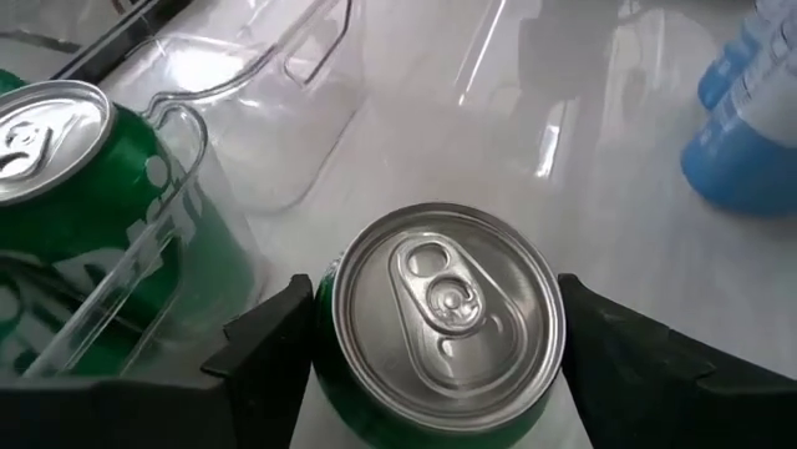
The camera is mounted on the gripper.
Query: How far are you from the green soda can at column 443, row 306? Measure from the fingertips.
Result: About 0.016 metres.
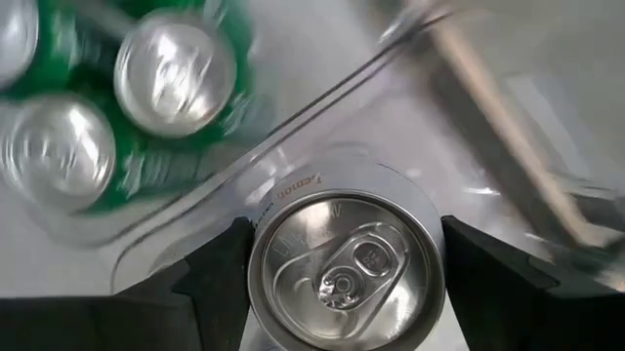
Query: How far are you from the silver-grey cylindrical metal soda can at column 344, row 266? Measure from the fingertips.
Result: About 0.015 metres.
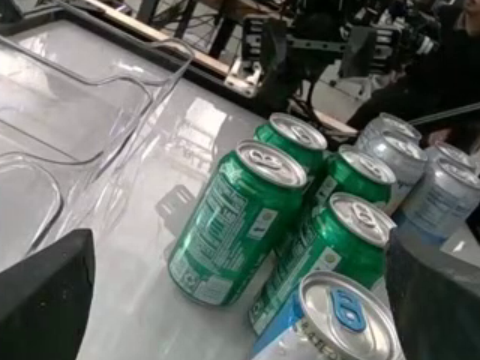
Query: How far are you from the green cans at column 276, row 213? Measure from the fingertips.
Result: About 0.221 metres.
